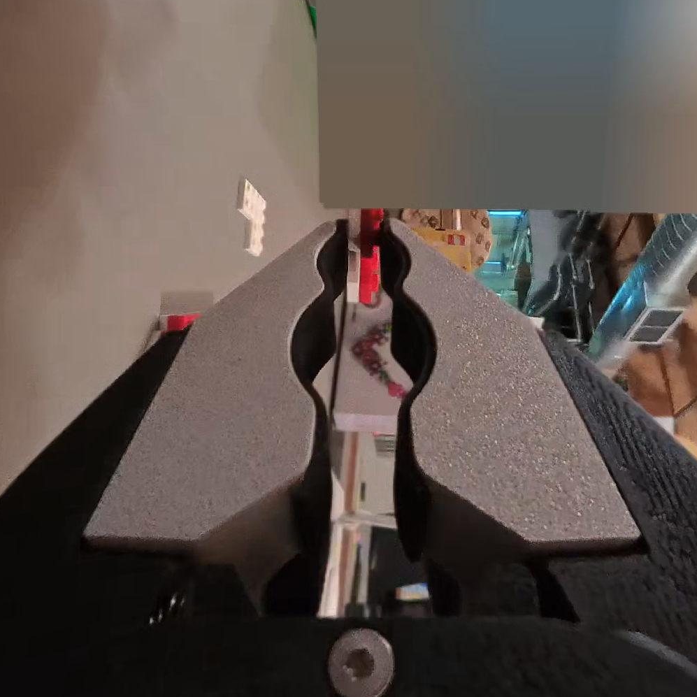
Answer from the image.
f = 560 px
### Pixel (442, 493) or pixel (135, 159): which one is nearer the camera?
pixel (442, 493)

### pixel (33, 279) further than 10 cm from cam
Yes.

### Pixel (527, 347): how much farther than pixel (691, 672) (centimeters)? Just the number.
3.7

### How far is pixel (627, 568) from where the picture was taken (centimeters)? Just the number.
6.4

